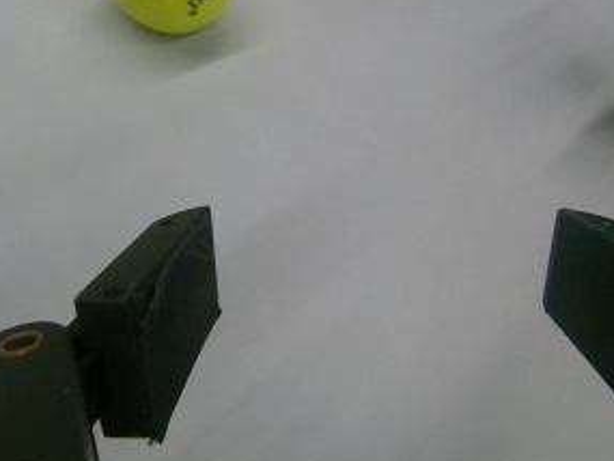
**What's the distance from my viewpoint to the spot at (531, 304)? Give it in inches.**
The estimated depth of the spot at (531, 304) from the camera is 8.9 inches.

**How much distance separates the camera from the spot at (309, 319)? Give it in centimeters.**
The z-distance from the camera to the spot at (309, 319) is 20.0 centimeters.

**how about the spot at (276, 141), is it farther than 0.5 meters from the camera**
No.

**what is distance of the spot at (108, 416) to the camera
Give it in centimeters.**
The estimated depth of the spot at (108, 416) from the camera is 7.1 centimeters.

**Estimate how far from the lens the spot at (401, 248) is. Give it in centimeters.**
The camera sees the spot at (401, 248) at a depth of 22.7 centimeters.

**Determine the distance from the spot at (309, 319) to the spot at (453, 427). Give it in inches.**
The estimated distance from the spot at (453, 427) to the spot at (309, 319) is 2.9 inches.

